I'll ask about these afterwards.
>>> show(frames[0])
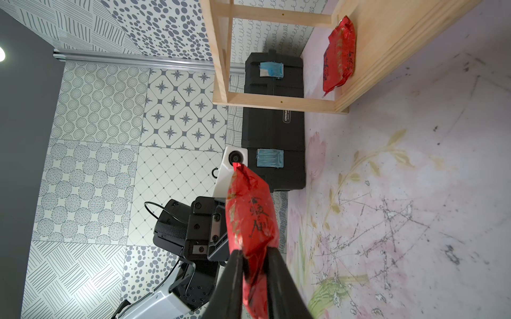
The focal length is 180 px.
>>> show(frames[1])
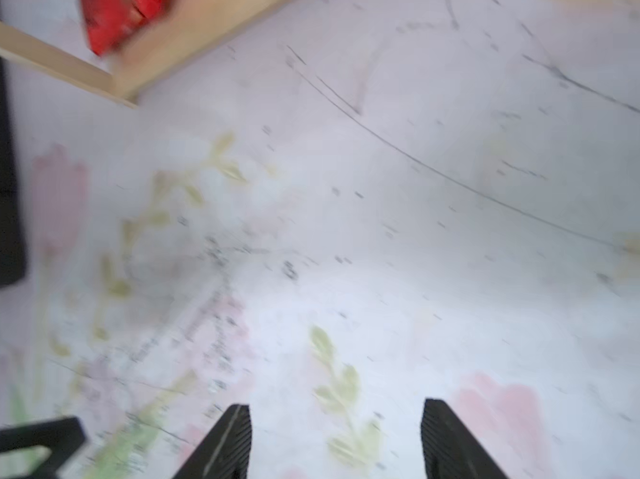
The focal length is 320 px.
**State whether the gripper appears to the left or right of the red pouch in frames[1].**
right

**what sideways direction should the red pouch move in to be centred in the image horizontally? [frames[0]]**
left

